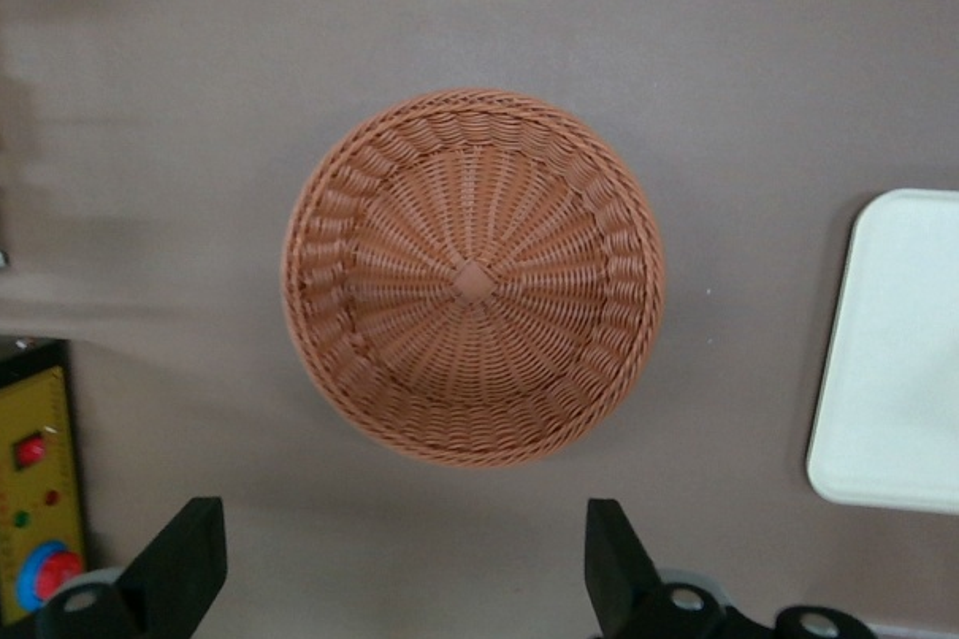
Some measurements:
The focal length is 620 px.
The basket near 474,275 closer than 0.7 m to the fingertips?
Yes
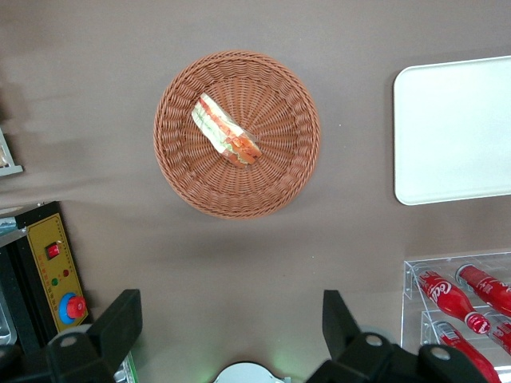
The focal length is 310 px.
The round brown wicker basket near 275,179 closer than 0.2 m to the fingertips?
No
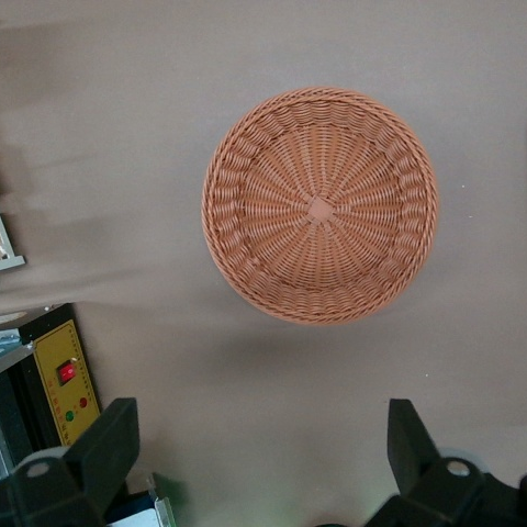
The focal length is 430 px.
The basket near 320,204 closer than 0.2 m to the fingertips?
No
